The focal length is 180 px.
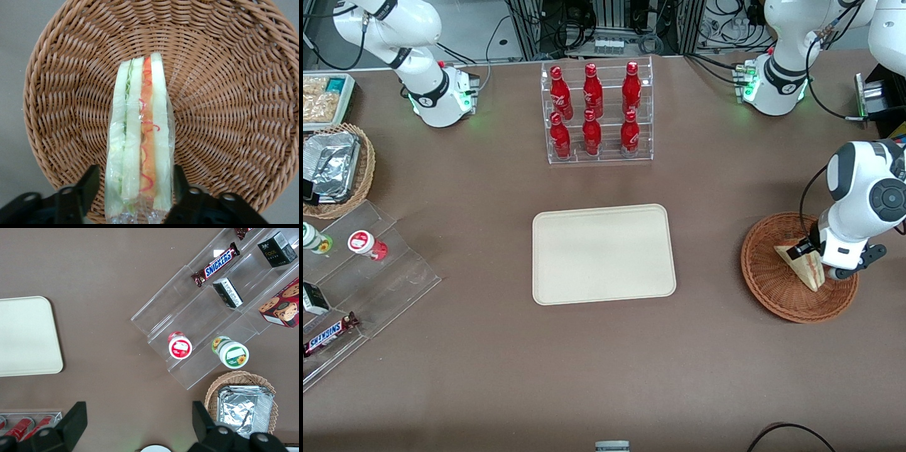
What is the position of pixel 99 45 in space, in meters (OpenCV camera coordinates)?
(-0.059, -0.080, 0.208)

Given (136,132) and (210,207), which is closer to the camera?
(210,207)

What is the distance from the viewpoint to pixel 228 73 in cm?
20.4

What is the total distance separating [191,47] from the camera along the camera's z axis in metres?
0.203

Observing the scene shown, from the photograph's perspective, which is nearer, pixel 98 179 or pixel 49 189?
pixel 98 179

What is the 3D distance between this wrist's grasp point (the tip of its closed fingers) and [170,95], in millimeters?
99

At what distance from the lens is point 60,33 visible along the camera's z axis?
175mm

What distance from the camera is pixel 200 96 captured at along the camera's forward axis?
213mm

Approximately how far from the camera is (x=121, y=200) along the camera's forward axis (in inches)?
4.88

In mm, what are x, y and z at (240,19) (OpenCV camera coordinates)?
(81, -87, 163)

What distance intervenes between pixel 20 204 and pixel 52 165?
12.7 cm

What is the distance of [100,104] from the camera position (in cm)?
22.7

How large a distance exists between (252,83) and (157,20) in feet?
0.418

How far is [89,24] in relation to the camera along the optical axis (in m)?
0.182

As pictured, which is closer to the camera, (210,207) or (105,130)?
(210,207)

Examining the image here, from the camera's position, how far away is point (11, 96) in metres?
0.249

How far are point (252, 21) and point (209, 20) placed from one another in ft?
0.132

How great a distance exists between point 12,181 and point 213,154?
12.05 inches

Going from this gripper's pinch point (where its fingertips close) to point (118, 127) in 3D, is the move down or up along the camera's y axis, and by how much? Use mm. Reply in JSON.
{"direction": "up", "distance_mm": 41}

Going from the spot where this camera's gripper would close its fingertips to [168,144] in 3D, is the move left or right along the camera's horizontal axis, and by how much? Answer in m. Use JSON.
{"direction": "right", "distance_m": 0.026}

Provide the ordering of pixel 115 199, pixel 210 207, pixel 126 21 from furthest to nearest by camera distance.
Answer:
pixel 126 21
pixel 115 199
pixel 210 207

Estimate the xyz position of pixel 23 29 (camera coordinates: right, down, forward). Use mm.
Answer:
(-160, -107, 227)

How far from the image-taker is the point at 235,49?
195mm

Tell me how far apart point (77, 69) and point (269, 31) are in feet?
0.651

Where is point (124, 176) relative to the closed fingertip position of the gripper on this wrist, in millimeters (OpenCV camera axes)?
(-7, -8, -34)

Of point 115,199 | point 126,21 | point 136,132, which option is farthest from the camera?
point 126,21

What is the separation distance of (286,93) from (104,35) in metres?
0.195
